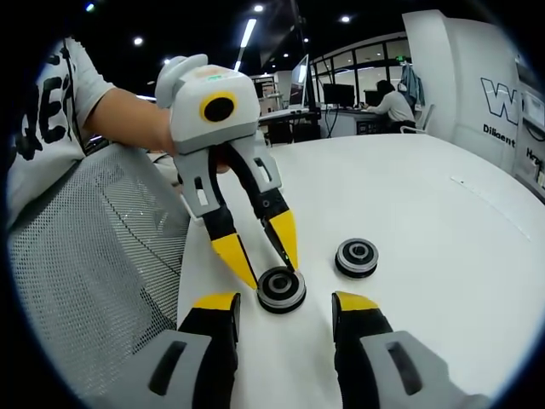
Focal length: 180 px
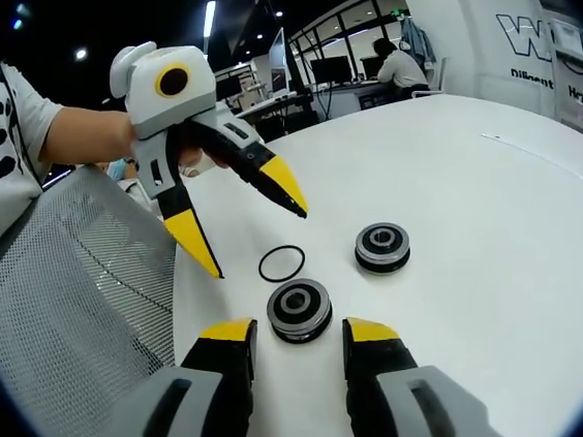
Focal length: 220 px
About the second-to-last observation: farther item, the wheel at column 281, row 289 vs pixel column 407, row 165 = pixel column 407, row 165
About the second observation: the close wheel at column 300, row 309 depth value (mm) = 123
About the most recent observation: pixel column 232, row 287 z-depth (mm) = 182
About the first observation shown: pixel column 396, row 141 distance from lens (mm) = 555
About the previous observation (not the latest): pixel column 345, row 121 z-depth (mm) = 1789
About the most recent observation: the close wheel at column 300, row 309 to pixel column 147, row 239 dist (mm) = 238
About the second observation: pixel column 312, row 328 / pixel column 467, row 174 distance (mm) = 262
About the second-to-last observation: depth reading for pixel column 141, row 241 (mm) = 178
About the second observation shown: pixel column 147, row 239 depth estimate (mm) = 250
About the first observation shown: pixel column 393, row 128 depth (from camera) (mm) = 1527
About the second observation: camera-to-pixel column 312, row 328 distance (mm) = 116
